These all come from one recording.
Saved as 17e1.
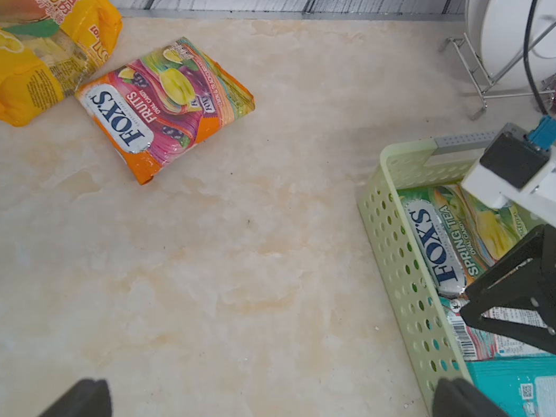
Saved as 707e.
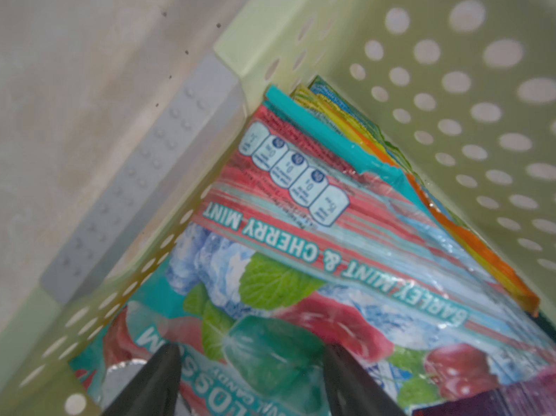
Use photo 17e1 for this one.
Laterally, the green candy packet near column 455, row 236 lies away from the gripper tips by 19.8 centimeters right.
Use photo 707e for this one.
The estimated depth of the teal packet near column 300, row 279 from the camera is 7.5 centimeters.
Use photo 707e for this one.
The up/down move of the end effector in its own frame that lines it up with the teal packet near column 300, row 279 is 3.8 centimeters up.
